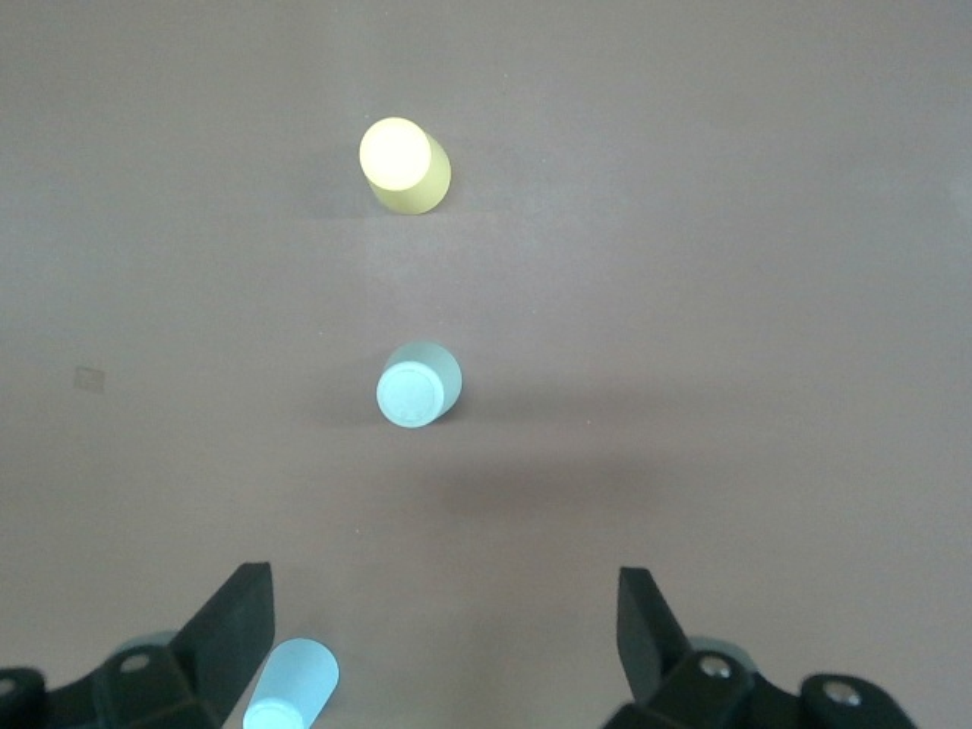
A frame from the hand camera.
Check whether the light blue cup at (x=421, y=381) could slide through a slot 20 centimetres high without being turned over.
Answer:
yes
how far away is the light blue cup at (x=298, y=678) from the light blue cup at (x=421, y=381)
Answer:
about 32.6 centimetres
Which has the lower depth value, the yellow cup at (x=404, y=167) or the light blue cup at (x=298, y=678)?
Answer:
the yellow cup
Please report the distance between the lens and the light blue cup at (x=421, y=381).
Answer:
about 48.6 centimetres
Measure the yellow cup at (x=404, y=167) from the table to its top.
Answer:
about 8.4 centimetres
